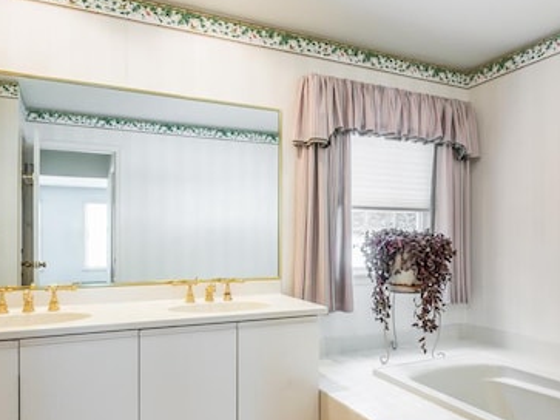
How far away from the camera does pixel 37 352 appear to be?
171cm

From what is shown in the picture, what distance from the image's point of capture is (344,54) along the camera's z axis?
293cm

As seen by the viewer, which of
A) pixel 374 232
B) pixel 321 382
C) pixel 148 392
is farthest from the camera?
pixel 374 232

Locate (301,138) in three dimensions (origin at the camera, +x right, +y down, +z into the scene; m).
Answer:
(0.14, -0.42, 2.70)

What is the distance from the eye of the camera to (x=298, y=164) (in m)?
2.74

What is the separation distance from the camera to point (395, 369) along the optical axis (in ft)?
7.76

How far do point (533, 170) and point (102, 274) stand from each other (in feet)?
8.66

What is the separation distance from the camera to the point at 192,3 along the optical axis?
2.51 metres

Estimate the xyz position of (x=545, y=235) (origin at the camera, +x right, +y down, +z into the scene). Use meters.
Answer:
(1.67, 0.16, 2.70)

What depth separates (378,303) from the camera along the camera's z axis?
2652 millimetres

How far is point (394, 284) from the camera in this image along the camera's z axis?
2591mm

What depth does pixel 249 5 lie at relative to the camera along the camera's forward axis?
2499 mm

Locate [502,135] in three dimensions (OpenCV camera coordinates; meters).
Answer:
(1.54, -0.51, 3.04)

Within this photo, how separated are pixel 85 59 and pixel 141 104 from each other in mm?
325

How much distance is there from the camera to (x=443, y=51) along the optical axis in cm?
299

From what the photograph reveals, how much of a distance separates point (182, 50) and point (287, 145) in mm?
784

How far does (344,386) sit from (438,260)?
2.96 feet

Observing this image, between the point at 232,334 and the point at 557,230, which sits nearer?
the point at 232,334

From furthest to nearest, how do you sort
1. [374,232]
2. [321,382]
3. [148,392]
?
[374,232] → [321,382] → [148,392]

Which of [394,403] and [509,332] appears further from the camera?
[509,332]

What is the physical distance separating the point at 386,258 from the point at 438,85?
1455 millimetres

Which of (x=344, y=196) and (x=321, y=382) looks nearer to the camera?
(x=321, y=382)

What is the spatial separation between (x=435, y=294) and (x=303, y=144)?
1184mm
